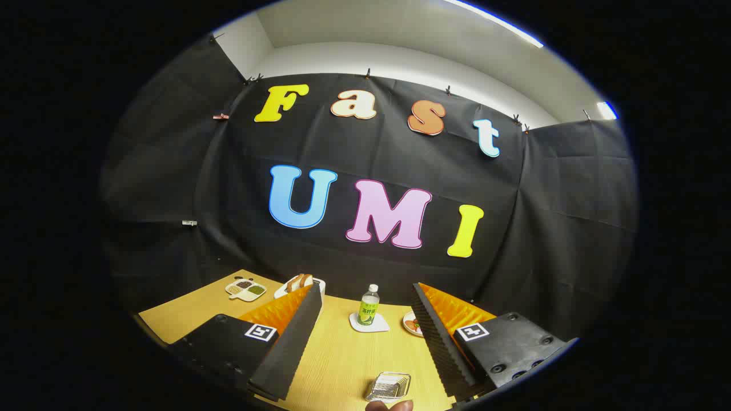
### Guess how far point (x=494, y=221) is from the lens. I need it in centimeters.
91.6 cm

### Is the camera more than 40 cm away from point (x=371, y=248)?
yes

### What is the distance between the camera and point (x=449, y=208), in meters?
0.891 m

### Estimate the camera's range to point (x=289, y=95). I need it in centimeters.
83.0 cm

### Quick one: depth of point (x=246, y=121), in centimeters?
83.2 cm

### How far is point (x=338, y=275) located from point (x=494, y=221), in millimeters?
938 mm

